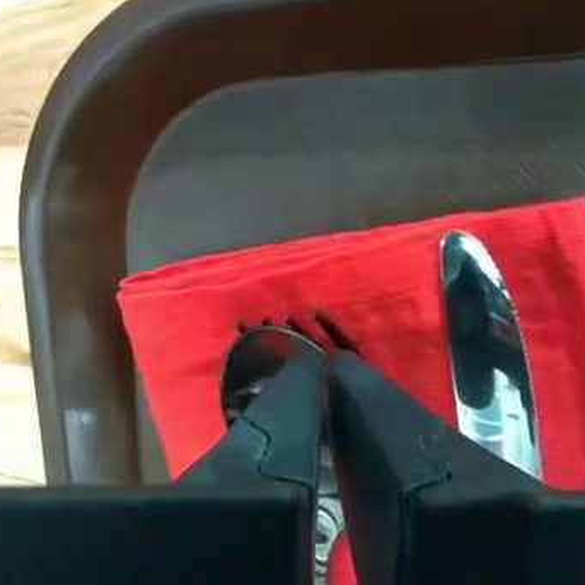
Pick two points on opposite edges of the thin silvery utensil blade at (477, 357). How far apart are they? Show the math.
Real span ≈ 1.4 cm
Opposite edges: (451, 361), (524, 351)
Apparent span = √((524 - 451)² + (361 - 351)²) = 74 px
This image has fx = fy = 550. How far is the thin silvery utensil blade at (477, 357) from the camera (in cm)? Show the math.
Distance = focal length · real span / apparent span = 550 · 1.4 / 74 = 10.4 cm
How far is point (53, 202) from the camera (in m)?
0.149
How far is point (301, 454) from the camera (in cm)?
6.5
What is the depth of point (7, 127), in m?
0.170
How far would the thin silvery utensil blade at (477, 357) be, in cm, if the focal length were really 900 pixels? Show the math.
Distance = focal length · real span / apparent span = 900 · 1.4 / 74 = 17.0 cm
